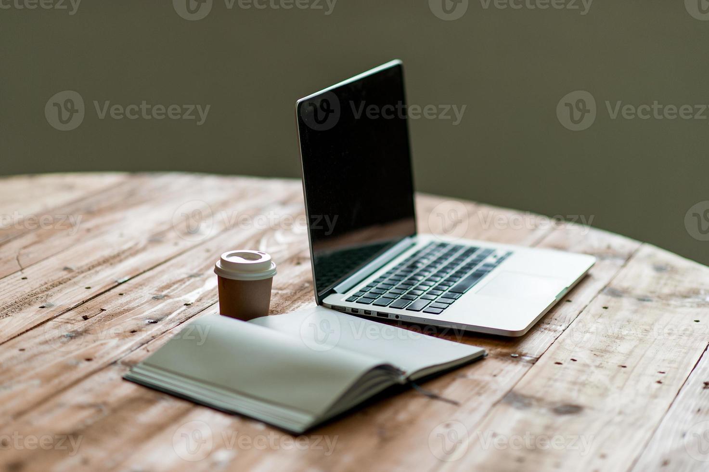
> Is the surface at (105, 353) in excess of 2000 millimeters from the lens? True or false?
false
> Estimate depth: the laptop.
about 1173 millimeters
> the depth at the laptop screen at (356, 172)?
about 1108 millimeters
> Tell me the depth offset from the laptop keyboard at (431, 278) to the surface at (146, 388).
about -197 millimeters
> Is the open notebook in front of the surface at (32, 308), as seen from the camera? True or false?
true
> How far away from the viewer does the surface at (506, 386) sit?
about 914 millimeters
